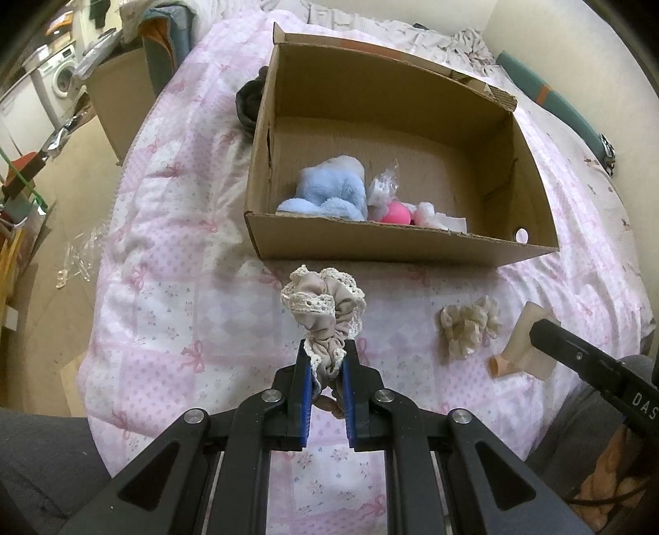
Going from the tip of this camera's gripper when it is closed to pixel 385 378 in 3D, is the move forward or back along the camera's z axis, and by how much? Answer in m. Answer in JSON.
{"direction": "forward", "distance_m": 0.054}

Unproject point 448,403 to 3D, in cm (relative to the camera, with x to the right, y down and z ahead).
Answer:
(10.4, 10.6, 18.1)

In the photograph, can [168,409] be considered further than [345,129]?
No

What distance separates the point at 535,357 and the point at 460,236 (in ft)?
0.334

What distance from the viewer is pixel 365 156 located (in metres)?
0.256

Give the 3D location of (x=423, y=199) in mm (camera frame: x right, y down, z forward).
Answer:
(107, -90, 258)

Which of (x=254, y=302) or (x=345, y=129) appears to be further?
(x=345, y=129)

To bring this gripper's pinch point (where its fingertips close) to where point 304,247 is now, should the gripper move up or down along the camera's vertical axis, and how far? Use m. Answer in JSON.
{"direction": "up", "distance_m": 0.058}

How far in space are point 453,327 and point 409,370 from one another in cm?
5.2

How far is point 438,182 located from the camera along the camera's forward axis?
0.884ft

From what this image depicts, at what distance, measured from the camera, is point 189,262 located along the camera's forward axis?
0.617 ft

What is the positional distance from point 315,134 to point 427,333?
0.236 metres

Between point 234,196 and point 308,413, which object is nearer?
point 308,413

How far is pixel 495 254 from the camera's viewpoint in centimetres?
18.8

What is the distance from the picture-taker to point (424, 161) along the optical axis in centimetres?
27.2

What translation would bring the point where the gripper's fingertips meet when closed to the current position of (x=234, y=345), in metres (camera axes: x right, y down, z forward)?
(-0.067, 0.013, 0.041)

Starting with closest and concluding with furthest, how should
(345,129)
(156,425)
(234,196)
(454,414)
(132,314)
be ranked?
(454,414)
(156,425)
(132,314)
(234,196)
(345,129)

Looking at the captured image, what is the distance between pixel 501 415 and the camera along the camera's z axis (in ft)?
0.566

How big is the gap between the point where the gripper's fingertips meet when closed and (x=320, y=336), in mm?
21

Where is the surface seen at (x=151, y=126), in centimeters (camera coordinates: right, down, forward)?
(-25.6, -22.4, 25.4)

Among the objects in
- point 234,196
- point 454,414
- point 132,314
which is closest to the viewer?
point 454,414

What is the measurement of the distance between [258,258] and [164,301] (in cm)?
8.8

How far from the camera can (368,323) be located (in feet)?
0.652

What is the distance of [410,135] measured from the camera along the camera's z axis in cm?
27.6

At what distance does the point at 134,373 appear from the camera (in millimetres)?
144

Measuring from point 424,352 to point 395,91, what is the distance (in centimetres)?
26.1

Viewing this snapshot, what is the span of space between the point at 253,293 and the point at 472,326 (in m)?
0.178
